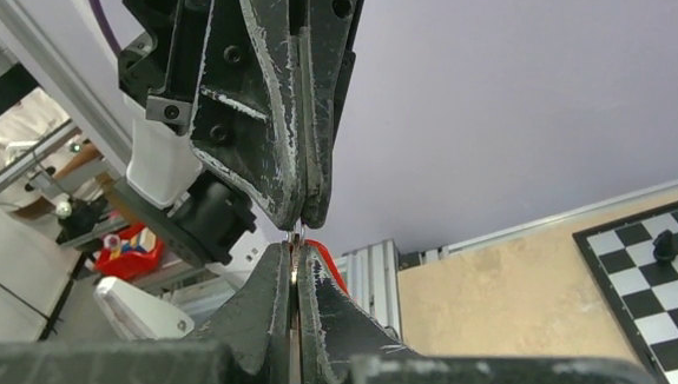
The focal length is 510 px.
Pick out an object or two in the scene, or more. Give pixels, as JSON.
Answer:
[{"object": "keyring", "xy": [297, 244]}]

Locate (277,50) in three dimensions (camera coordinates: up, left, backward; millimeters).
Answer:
(44, 19, -157)

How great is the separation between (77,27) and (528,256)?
29.46 inches

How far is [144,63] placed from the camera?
303 millimetres

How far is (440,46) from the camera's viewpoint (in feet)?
2.374

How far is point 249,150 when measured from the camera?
0.582ft

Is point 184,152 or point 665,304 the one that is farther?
point 665,304

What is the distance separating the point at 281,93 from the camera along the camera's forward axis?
14.9cm

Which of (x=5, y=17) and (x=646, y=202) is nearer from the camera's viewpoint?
(x=5, y=17)

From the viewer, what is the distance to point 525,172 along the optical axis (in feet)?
2.773

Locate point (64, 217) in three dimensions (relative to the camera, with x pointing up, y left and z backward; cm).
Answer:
(-8.2, 88.8, -158.4)

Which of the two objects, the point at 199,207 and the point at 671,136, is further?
the point at 671,136

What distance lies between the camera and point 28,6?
0.684 metres

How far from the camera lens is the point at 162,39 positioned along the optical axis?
0.286m

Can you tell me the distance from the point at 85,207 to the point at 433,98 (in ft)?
4.201

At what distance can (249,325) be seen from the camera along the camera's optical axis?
0.279 feet

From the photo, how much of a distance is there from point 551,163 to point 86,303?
9.076ft

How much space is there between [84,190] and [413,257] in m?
1.135
